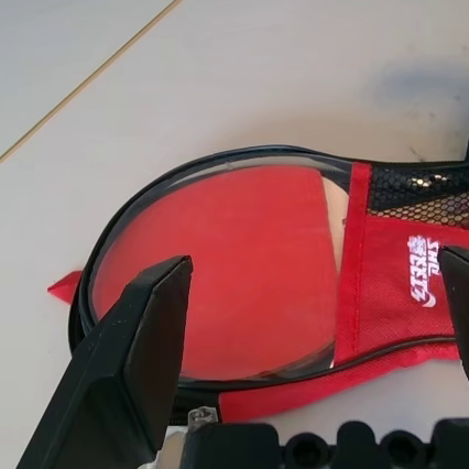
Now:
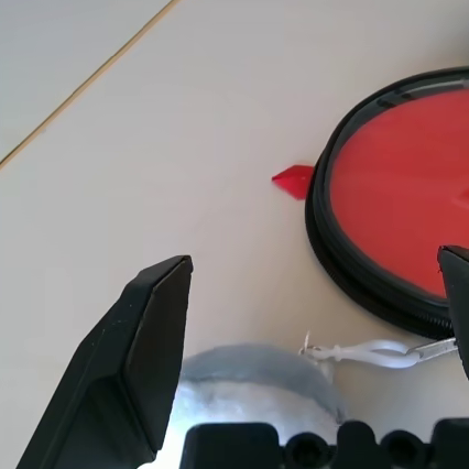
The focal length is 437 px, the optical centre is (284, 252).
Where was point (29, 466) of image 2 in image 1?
on the gripper
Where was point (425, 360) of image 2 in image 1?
hidden
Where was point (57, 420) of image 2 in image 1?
on the gripper
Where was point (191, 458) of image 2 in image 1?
on the gripper
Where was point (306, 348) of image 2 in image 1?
hidden
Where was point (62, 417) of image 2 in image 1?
on the gripper
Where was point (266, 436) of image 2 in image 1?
on the gripper
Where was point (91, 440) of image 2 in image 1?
on the gripper
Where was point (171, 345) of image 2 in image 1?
on the gripper
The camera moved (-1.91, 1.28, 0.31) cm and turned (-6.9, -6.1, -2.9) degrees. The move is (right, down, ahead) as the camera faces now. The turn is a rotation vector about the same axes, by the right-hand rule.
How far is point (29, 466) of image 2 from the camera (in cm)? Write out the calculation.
Same point in image 1: it moves with the camera, so can't triangulate
Depth ≈ 6.3 cm
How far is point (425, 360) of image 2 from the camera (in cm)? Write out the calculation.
Same point in image 1: hidden, so can't triangulate
Depth ≈ 20.2 cm
